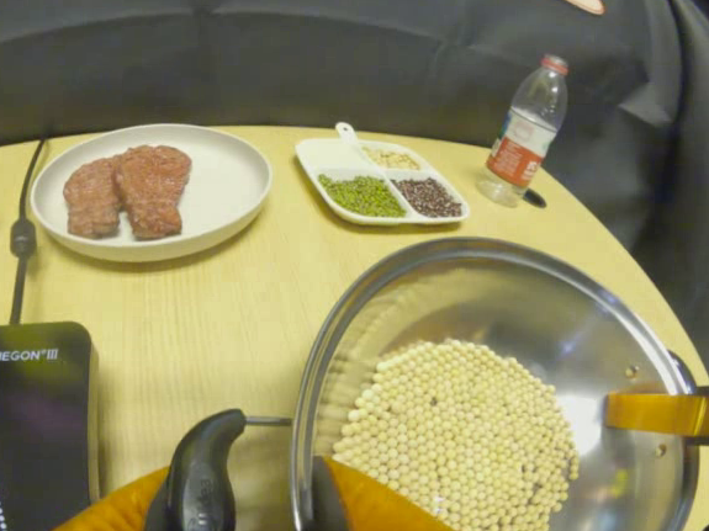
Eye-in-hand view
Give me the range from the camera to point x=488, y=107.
557 millimeters.
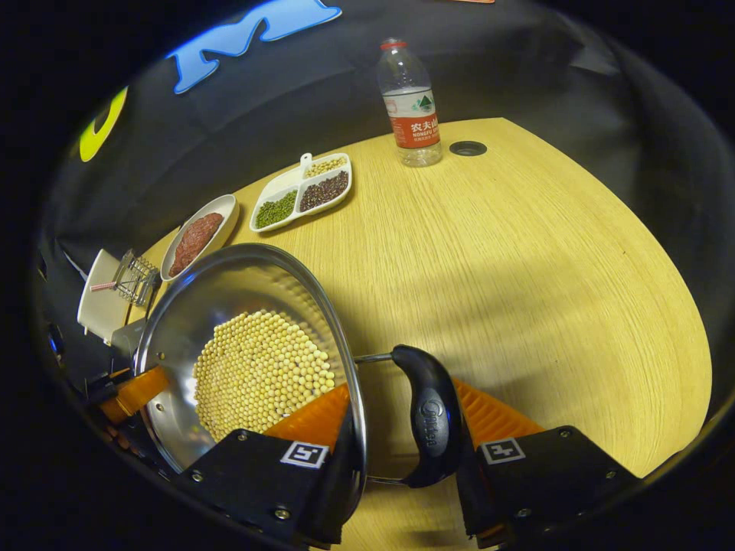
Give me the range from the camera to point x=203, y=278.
202 millimeters.
